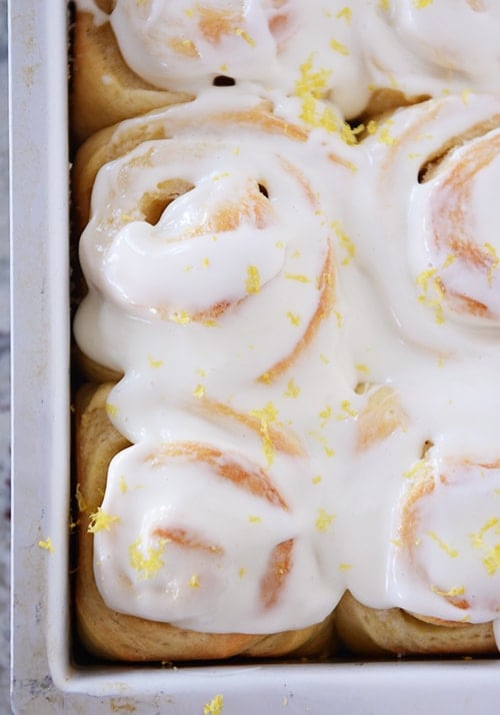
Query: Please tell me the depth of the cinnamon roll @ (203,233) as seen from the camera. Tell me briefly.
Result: It's roughly 42.4 cm from the lens.
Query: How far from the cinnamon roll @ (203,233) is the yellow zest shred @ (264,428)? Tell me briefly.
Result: Roughly 5.5 cm in a straight line.
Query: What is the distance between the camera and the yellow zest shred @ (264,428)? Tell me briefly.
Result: It's 42.9 cm away.
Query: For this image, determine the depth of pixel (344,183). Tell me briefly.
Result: It's about 44.8 cm away.
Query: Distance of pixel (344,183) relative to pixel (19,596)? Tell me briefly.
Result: Just about 14.6 cm.
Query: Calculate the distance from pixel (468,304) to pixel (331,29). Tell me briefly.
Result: approx 8.8 cm
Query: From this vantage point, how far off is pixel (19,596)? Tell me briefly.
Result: Estimated at 41.0 cm.
